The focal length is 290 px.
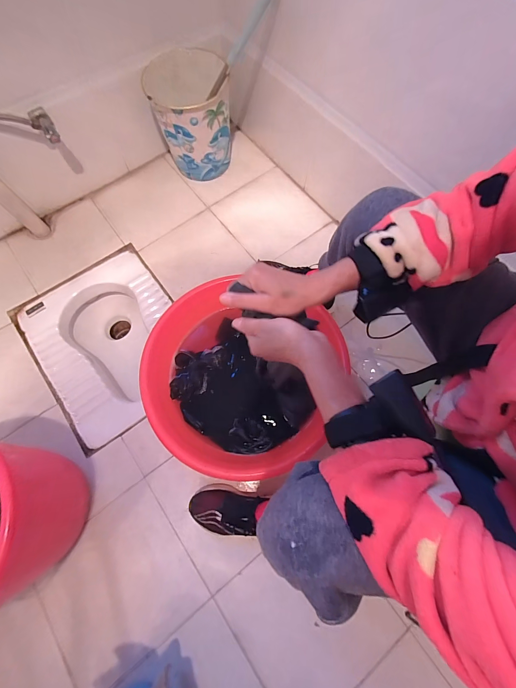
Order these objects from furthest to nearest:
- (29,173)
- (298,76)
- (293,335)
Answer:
(29,173) → (298,76) → (293,335)

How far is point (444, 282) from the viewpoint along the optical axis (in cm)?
35.7

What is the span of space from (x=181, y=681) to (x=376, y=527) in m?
0.713

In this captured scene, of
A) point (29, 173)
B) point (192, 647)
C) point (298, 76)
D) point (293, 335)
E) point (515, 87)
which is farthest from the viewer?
point (29, 173)

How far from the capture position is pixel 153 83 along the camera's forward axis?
887 mm

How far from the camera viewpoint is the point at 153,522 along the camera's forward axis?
2.295ft

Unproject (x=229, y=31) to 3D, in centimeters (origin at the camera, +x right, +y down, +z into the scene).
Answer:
(-9.1, -100.3, 91.7)

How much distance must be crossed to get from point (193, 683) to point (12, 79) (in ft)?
4.738

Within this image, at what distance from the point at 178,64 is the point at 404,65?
69.6 centimetres

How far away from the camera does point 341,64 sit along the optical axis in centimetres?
69.7

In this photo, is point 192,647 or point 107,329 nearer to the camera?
point 192,647

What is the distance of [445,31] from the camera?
49.3 centimetres

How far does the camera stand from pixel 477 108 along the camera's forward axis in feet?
1.748

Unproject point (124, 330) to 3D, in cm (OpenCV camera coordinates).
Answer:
(-55.0, -5.7, 118.3)

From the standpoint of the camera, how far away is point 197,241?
3.154 ft

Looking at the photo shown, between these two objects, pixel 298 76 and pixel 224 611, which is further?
pixel 298 76

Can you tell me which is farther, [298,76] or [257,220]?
[257,220]

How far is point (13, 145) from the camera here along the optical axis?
807mm

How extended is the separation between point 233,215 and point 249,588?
107.1cm

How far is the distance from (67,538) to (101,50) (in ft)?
4.060

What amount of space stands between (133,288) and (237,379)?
0.490m

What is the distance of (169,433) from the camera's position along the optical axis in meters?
0.624

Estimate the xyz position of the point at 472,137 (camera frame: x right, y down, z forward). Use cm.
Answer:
(42.6, -41.0, 56.7)
